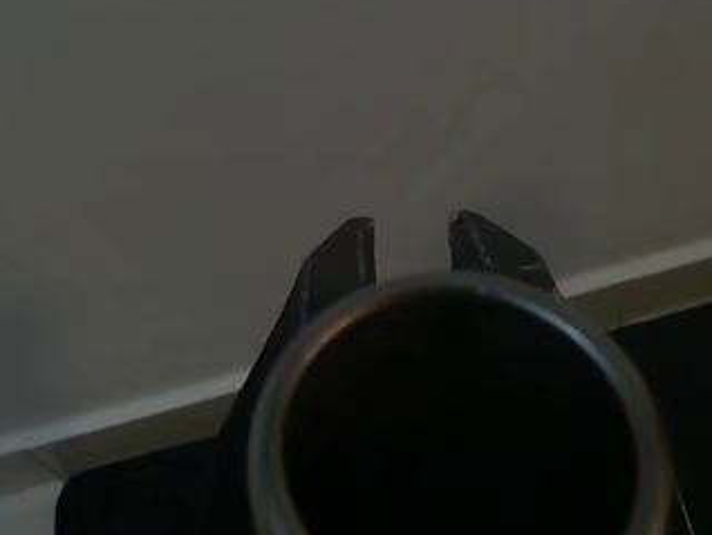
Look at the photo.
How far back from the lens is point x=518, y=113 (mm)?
About 510 mm
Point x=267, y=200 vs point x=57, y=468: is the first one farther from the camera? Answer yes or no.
No
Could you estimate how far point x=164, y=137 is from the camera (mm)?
About 463 mm
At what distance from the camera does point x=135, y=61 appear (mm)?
About 416 mm
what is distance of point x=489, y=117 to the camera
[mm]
About 508 mm
